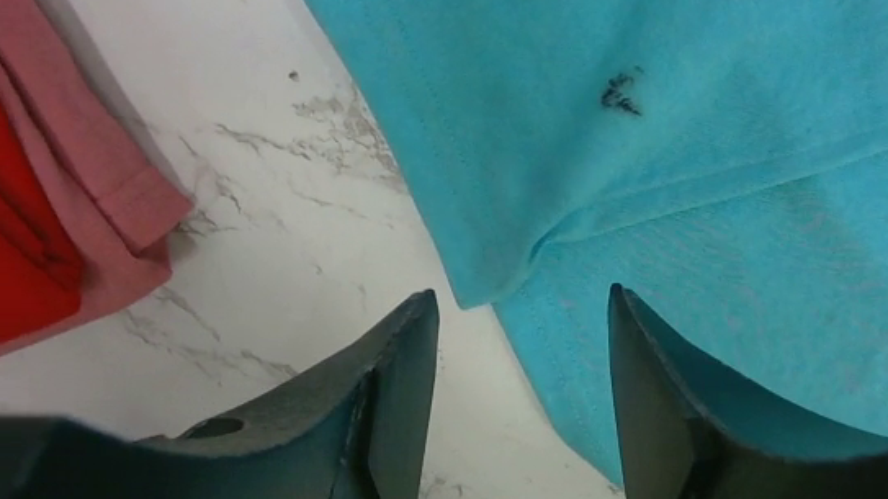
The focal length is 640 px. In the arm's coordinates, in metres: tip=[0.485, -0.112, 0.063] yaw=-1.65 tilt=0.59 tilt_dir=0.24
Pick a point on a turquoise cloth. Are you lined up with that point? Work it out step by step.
Turquoise cloth: at (717, 69)
Where the gripper would land: (551, 244)
Offset right in the image ≈ 0.042 m
Offset up in the image ≈ 0.050 m
Image right, in the arm's axes = (cos(yaw), sin(yaw)) = (cos(-1.65), sin(-1.65)) = (-0.079, -0.997)
Image up, in the arm's axes = (-sin(yaw), cos(yaw)) = (0.997, -0.079)
Move = offset right × image right + offset up × image up = 0.042 × (-0.079, -0.997) + 0.050 × (0.997, -0.079) = (0.047, -0.046) m
New position = tip + move = (0.485, -0.112) + (0.047, -0.046) = (0.532, -0.158) m
Length of the move = √(0.047² + (-0.046)²) = 0.066 m
Lined up (within 0.02 m)? 0.066 ≥ 0.02, so no
